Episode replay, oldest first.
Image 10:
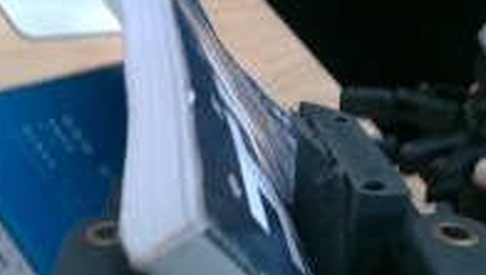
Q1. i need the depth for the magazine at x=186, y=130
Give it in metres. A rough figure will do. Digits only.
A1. 0.07

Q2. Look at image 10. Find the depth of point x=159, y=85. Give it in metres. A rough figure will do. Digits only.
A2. 0.08

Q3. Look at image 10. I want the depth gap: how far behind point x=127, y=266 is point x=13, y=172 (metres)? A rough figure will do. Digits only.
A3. 0.10

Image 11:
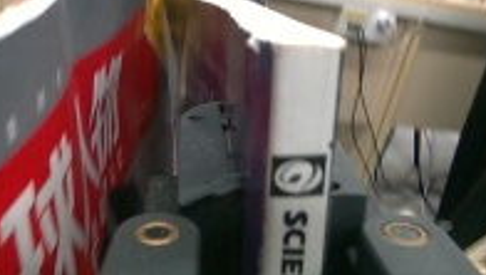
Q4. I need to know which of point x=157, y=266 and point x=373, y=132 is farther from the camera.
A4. point x=373, y=132

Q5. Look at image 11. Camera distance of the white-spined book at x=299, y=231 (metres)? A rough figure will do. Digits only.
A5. 0.07

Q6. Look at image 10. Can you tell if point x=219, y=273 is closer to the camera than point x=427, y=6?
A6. Yes.

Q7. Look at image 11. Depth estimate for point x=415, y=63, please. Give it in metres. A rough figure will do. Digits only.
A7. 1.72

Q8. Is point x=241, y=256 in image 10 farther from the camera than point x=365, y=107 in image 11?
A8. No.

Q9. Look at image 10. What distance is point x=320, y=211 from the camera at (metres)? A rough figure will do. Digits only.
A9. 0.09

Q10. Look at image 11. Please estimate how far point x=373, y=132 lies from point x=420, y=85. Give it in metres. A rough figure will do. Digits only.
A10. 0.21

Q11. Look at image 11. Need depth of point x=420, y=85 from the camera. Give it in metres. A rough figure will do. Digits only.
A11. 1.77

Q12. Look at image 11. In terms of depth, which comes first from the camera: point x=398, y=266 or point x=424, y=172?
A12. point x=398, y=266

